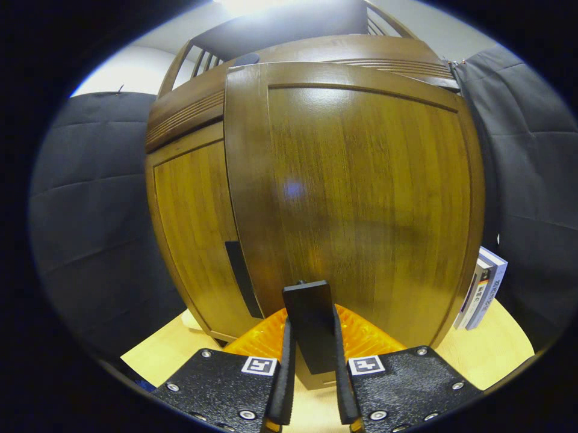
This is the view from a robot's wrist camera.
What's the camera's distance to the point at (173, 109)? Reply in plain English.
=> In camera coordinates, the point at (173, 109) has a depth of 261 mm.
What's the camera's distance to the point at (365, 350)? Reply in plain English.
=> In camera coordinates, the point at (365, 350) has a depth of 66 mm.
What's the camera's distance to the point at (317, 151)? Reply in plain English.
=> In camera coordinates, the point at (317, 151) has a depth of 123 mm.
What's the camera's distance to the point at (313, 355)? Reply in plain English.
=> In camera coordinates, the point at (313, 355) has a depth of 108 mm.
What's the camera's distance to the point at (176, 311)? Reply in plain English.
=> In camera coordinates, the point at (176, 311) has a depth of 1109 mm.
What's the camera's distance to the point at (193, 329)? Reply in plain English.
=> In camera coordinates, the point at (193, 329) has a depth of 552 mm.
